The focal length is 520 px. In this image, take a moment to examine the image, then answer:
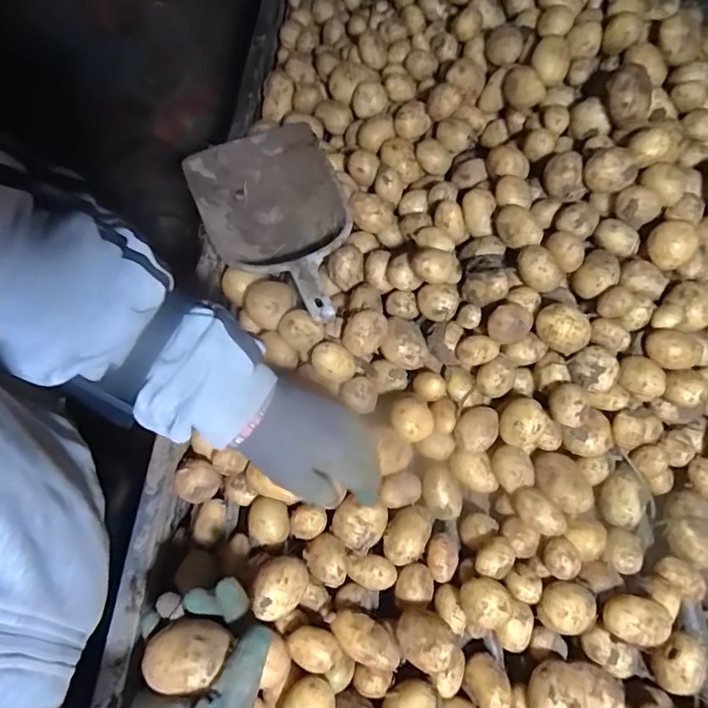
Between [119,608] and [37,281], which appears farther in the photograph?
[119,608]

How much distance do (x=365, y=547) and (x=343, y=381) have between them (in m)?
0.190

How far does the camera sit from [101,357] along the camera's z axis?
0.388m

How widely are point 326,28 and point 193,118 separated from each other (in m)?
1.297

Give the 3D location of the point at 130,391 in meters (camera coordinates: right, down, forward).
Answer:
(-0.311, 0.053, 0.725)

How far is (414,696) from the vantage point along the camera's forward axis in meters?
0.460

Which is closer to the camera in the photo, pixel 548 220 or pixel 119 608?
pixel 119 608

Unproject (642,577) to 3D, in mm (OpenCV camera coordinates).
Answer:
(298, 231, 540)

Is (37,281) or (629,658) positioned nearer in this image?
(37,281)

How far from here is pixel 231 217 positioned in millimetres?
703

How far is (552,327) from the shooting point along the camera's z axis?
1.817 feet

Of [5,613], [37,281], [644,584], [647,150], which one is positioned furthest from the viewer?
[647,150]

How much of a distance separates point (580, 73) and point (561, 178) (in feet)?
0.632

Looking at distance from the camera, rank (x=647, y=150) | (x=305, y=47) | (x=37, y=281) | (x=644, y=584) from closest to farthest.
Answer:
(x=37, y=281) → (x=644, y=584) → (x=647, y=150) → (x=305, y=47)

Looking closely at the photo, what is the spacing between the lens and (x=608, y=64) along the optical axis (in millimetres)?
719

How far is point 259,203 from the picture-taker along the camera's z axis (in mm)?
728

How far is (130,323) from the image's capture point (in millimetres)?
384

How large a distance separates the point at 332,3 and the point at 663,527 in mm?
1074

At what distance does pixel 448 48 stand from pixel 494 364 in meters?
0.511

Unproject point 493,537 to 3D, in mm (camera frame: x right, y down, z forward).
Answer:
(141, 185, 526)

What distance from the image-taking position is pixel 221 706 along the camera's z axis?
34.5cm

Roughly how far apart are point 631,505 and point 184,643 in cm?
46.0

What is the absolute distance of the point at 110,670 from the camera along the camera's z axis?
44.6 cm
